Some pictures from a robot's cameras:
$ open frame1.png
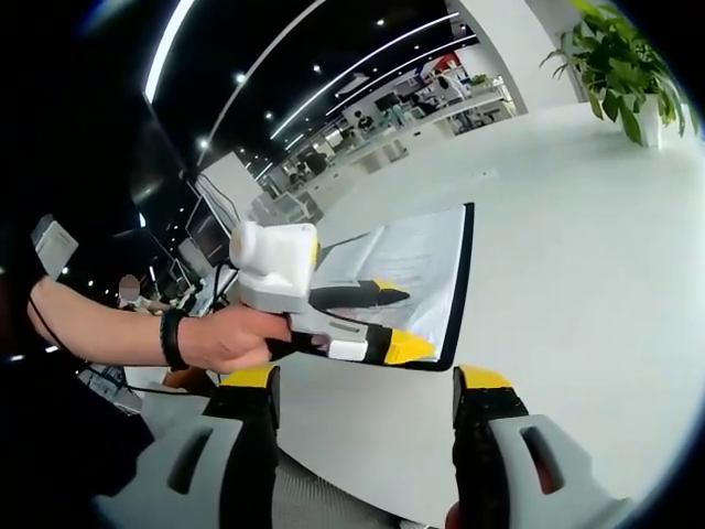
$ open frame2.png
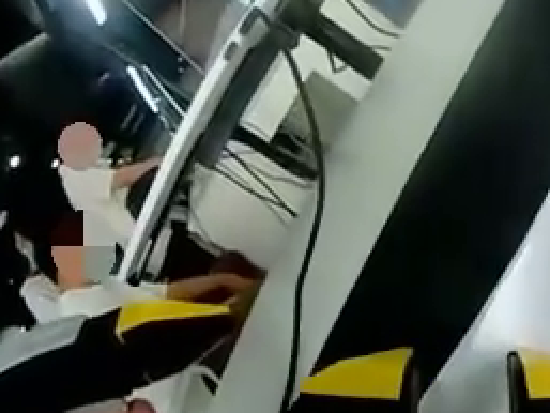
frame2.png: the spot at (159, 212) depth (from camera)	372 mm.
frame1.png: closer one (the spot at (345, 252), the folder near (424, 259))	The folder near (424, 259).
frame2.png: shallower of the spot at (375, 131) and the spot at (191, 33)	The spot at (375, 131).
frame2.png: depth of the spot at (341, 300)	243 mm.
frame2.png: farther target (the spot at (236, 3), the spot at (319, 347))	The spot at (236, 3).
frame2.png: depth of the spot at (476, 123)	200 mm.
